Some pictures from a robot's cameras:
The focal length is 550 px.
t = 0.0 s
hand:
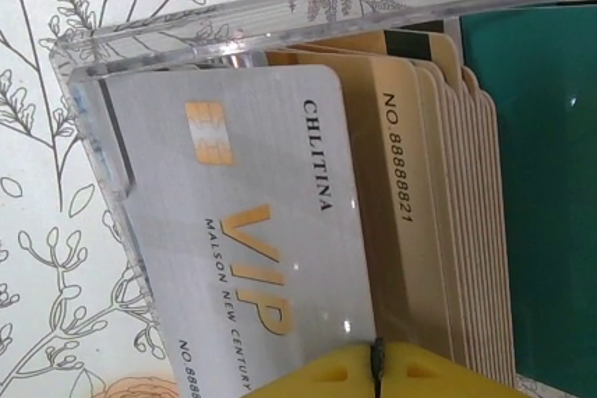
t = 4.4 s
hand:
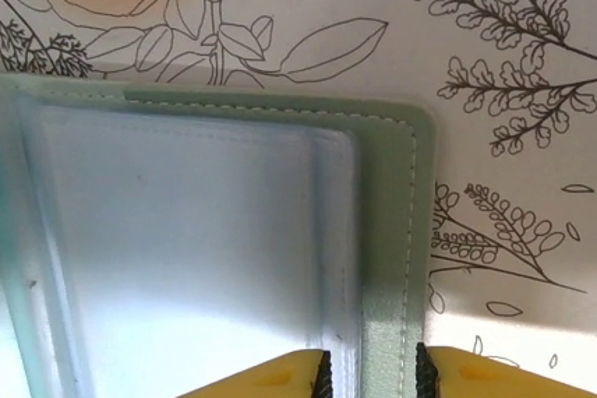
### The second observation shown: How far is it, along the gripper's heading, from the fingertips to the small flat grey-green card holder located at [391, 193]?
1.6 cm

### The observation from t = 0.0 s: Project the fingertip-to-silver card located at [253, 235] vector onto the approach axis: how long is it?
1.4 cm

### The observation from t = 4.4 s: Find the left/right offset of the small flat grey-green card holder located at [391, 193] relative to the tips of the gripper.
0.3 cm right

